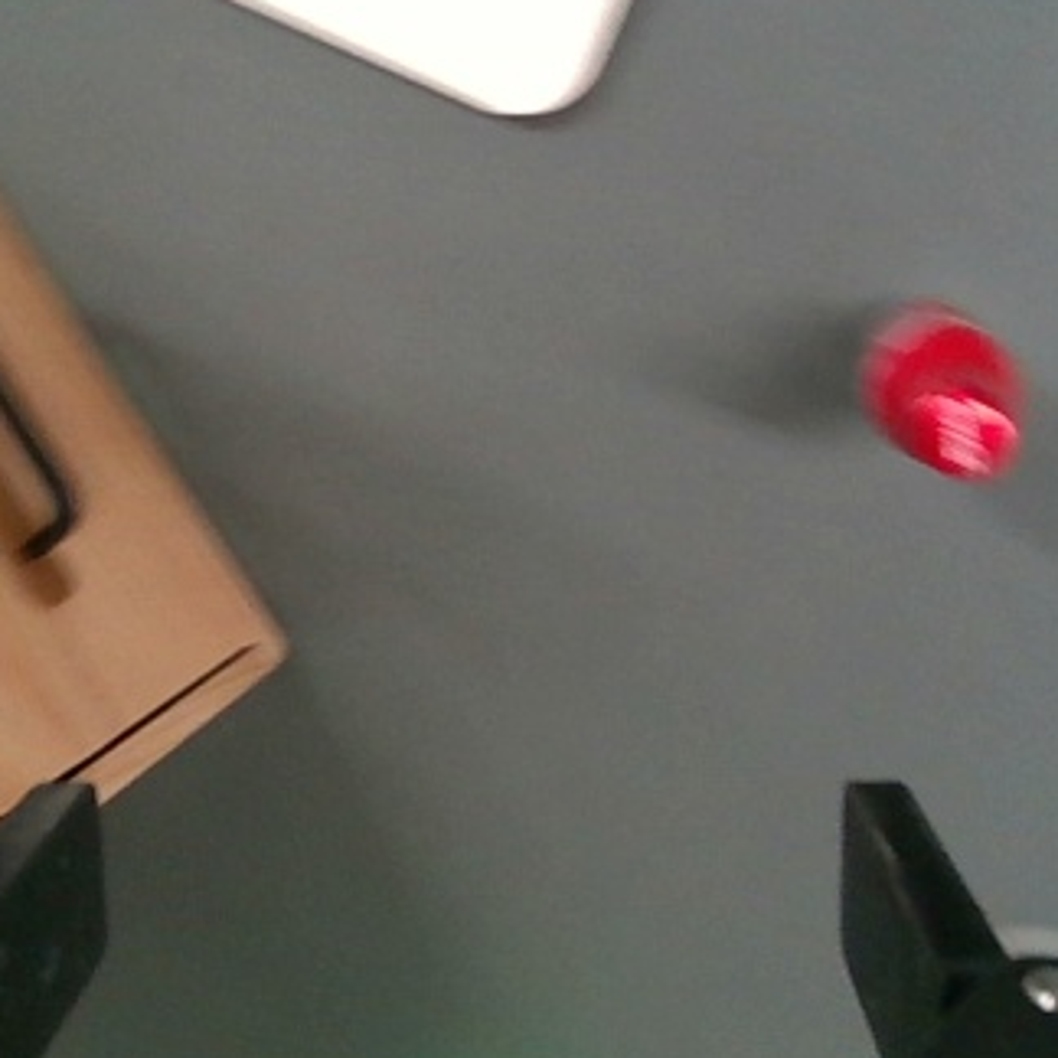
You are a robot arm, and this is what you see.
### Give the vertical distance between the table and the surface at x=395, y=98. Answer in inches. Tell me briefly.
Its height is 0.0 in.

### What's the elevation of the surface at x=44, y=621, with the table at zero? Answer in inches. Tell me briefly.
It's 5.8 in up.

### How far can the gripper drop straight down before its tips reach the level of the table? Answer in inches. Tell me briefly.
The tips are 17.4 in up.

